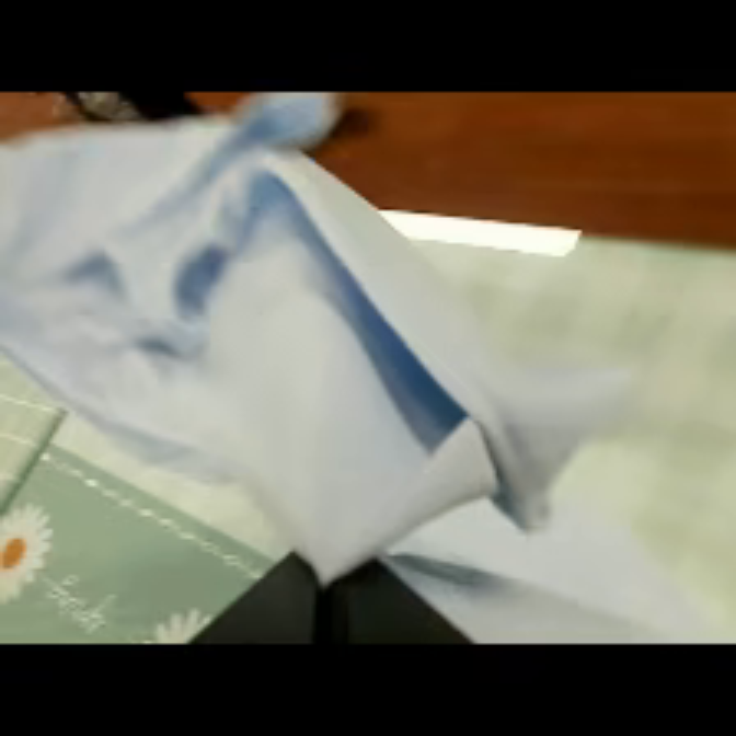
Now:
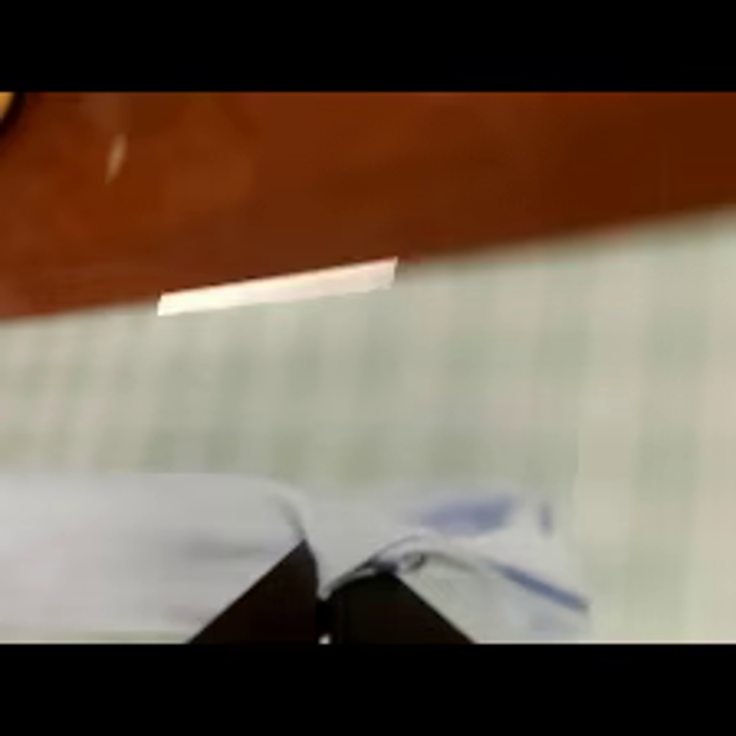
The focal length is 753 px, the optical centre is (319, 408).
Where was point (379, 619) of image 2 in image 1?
on the gripper
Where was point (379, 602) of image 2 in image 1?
on the gripper
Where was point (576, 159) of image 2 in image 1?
out of view
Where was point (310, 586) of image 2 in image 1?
on the gripper
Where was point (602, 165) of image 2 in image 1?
out of view
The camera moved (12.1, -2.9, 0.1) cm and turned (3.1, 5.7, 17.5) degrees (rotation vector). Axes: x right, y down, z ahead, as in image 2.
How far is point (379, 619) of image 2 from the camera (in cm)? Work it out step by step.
In image 1: it moves with the camera, so can't triangulate
Depth by eye ≈ 14.1 cm
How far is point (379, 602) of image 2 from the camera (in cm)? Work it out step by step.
In image 1: it moves with the camera, so can't triangulate
Depth by eye ≈ 14.9 cm
